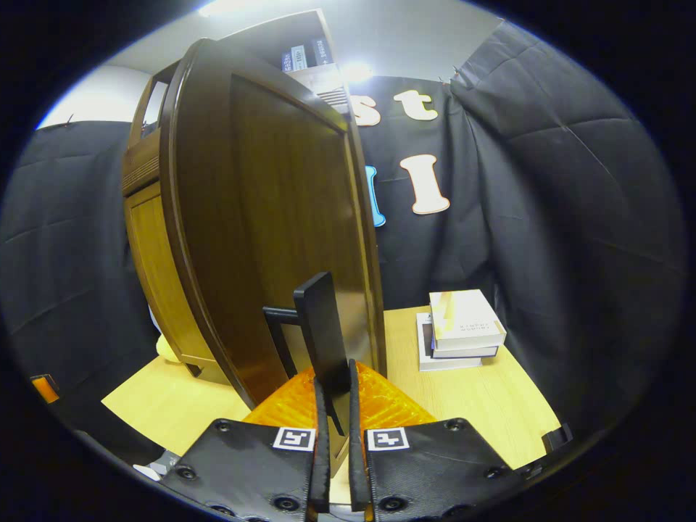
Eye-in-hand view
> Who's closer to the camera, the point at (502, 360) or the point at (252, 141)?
point at (252, 141)
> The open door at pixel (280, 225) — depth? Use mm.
158
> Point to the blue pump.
no blue pump visible
